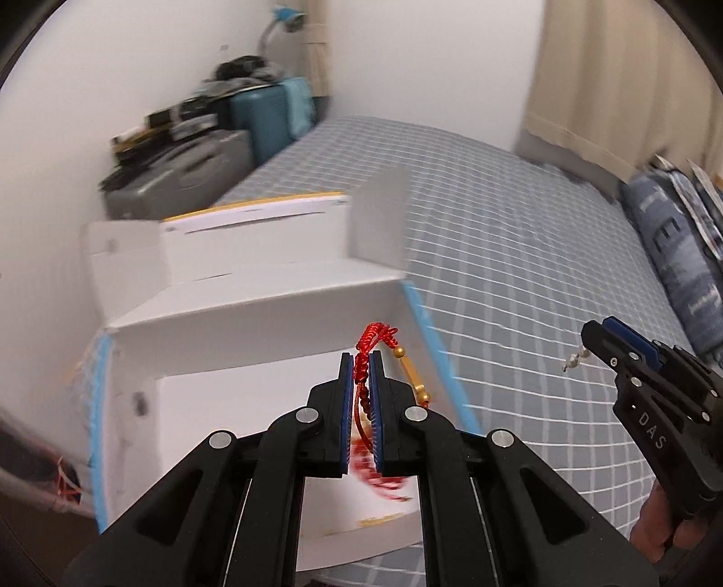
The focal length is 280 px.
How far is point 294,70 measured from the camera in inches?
32.68

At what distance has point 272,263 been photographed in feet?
1.509

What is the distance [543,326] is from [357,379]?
1.445ft

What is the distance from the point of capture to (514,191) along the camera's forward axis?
0.784 meters

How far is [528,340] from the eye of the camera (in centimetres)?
38.9

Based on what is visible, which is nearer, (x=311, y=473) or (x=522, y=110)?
(x=311, y=473)

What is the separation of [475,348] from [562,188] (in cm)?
91.9

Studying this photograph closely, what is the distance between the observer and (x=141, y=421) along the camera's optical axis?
0.225 metres

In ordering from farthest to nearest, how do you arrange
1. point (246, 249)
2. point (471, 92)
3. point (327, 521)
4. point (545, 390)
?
point (471, 92), point (246, 249), point (545, 390), point (327, 521)

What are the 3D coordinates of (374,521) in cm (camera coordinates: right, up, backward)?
(1.5, -23.5, -22.1)

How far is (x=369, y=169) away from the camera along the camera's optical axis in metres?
0.778

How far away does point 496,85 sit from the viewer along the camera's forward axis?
0.763 metres

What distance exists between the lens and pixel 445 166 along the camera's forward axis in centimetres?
82.5

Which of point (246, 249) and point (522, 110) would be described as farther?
point (522, 110)

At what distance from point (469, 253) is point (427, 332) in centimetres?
35.9

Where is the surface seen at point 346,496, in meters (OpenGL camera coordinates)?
(-0.014, -0.210, -0.239)

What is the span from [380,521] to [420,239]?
49.9 cm
